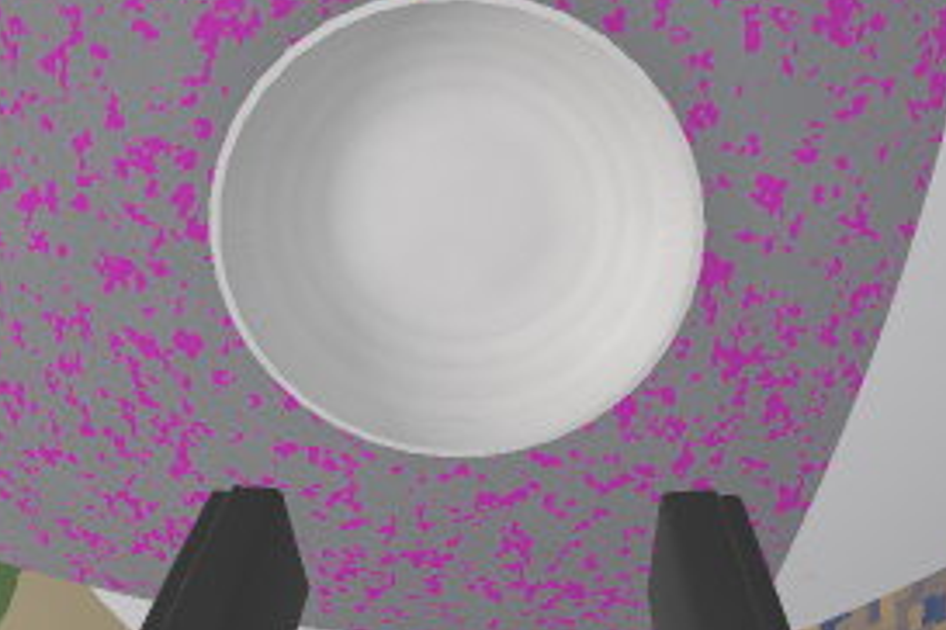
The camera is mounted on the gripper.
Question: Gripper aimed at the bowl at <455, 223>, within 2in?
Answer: yes

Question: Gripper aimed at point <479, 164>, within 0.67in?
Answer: no

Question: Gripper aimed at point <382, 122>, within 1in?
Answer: no

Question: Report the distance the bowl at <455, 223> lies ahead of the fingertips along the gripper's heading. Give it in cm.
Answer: 12.5cm

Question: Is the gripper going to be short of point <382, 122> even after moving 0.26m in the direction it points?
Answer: no

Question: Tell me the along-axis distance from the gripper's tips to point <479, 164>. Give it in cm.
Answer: 12.5cm

